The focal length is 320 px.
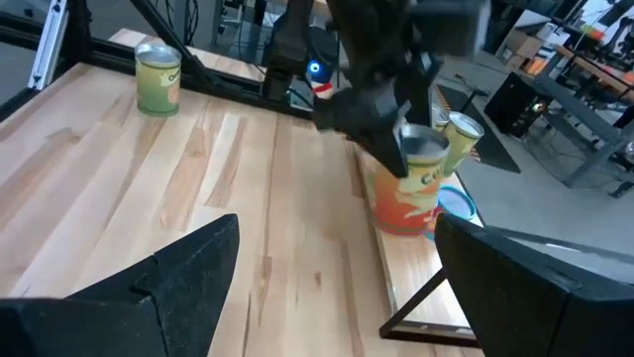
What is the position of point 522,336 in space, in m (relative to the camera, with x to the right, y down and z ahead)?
(0.045, 0.035, 0.069)

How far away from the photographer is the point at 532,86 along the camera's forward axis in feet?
10.396

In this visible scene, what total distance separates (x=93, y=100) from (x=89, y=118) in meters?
0.049

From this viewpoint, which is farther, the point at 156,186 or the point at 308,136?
the point at 308,136

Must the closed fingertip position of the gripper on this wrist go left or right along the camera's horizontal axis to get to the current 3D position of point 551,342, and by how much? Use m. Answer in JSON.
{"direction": "right", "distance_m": 0.035}

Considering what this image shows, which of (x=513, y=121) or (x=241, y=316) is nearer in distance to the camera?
(x=241, y=316)

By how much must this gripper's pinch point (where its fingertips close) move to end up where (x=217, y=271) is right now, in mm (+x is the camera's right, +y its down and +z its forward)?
(-37, 7, -22)

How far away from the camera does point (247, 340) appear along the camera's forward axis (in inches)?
13.10

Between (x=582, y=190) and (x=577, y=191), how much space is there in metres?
0.106

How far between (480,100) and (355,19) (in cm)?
401.4

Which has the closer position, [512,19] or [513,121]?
[513,121]

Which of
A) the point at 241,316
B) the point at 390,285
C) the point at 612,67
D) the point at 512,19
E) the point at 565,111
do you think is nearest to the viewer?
the point at 241,316

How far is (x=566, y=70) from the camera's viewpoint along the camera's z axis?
3299mm

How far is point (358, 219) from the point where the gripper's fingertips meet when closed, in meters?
0.410

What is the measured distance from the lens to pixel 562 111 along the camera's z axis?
10.630 ft

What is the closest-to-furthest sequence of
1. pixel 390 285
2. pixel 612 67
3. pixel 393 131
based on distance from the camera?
pixel 393 131, pixel 390 285, pixel 612 67

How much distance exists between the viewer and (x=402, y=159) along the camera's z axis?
0.281m

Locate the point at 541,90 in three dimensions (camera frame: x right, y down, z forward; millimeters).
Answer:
(2221, -839, 3121)

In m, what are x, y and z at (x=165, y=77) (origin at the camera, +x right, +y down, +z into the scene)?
(-0.235, -0.156, 0.508)

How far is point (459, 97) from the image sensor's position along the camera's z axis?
3.480 metres

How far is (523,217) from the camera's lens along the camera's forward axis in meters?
2.177

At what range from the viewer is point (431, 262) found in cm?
43.2

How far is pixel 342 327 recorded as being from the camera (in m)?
0.375

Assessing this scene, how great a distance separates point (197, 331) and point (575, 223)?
2991mm

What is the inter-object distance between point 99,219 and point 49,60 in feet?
1.083

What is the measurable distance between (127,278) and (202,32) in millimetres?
2694

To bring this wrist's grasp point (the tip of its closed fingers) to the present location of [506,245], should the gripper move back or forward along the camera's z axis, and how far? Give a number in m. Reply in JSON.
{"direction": "back", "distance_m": 0.029}
